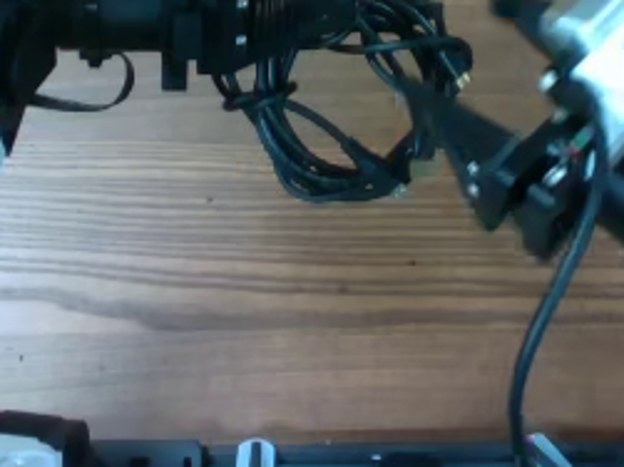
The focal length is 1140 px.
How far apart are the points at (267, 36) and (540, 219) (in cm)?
19.6
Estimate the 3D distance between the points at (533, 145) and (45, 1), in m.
0.244
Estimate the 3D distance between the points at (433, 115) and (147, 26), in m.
0.157
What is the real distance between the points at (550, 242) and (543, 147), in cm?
5.3
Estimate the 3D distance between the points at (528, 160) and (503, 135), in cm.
1.5
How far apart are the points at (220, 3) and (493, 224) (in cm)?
18.0
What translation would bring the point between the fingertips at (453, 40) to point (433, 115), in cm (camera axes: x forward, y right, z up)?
-1.6, -1.1, -3.5
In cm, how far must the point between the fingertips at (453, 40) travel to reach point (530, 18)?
4.1
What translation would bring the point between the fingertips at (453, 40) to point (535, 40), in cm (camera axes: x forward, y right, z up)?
1.0, 4.1, 0.0
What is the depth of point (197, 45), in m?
0.616
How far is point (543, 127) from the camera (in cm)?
48.2
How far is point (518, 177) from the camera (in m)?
0.485
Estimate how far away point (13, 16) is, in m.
0.518
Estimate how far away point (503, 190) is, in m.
0.480
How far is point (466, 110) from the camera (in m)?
0.503
